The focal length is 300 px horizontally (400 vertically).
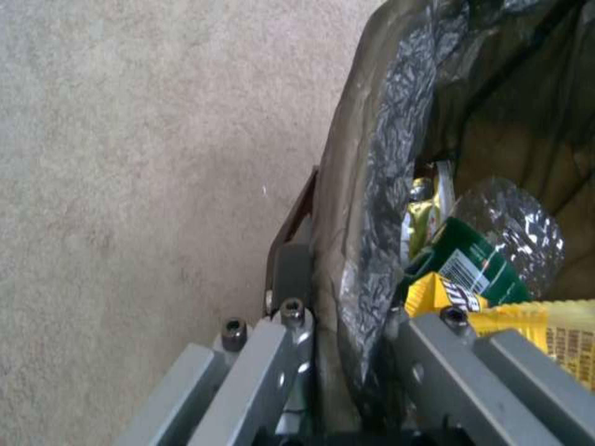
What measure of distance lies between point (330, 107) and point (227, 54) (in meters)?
0.16

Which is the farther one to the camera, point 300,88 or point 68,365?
point 300,88

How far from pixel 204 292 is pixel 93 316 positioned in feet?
0.41

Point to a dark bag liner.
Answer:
[372, 185]

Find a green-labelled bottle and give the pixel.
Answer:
(478,266)

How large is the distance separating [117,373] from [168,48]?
1.036 feet

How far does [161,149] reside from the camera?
389 millimetres

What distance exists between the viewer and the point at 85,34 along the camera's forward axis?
382 millimetres

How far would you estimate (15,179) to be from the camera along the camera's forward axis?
1.136 ft

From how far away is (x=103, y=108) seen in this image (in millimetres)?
378

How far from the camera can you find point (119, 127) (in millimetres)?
380

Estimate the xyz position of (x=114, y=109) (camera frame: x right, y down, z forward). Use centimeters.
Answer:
(-23.2, -11.0, 38.1)

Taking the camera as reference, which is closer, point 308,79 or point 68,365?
point 68,365

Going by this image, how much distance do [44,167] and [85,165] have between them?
0.04 metres

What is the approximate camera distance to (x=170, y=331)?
365mm

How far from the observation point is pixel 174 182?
388 mm

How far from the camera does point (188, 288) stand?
0.38 metres

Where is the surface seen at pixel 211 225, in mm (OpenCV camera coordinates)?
(-111, 1, 392)
